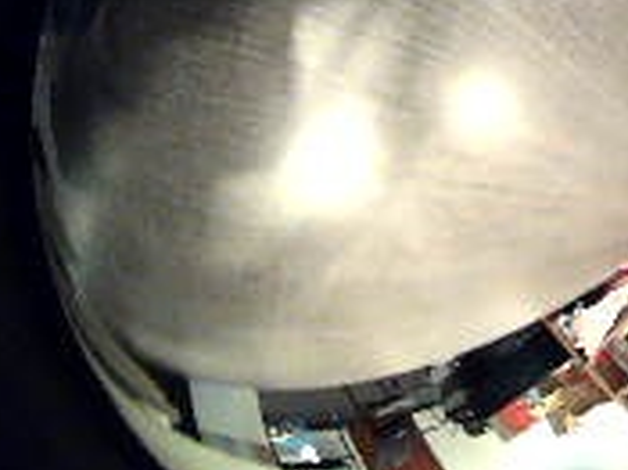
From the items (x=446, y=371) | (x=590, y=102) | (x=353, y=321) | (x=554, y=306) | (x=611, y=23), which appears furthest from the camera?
(x=446, y=371)

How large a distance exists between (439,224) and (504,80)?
75 mm

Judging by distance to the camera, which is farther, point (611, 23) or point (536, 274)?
point (536, 274)

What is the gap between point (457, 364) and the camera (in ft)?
8.256

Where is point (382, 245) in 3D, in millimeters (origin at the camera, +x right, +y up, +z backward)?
(31, -5, -133)

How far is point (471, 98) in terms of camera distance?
0.078 metres

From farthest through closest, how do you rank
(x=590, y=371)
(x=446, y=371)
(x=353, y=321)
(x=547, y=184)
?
(x=446, y=371), (x=590, y=371), (x=353, y=321), (x=547, y=184)

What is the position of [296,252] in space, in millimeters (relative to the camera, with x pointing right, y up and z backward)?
(-8, -8, -134)

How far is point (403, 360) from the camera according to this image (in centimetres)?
24.8

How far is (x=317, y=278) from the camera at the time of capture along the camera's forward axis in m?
0.148

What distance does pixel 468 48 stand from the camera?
65 millimetres

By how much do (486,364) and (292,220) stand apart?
273.0 cm

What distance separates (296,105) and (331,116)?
0.012m

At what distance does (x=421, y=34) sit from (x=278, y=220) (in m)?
0.087

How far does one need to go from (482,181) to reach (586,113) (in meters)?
0.070

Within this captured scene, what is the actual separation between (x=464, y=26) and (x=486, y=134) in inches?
1.84

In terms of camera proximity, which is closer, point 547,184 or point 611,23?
point 611,23

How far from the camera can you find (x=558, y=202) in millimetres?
122

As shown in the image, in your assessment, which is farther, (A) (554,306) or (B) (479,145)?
(A) (554,306)

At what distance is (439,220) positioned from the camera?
0.124 metres

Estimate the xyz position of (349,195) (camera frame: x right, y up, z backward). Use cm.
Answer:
(1.4, 1.5, -11.1)

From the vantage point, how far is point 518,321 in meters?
0.252

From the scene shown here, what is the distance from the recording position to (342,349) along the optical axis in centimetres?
21.1
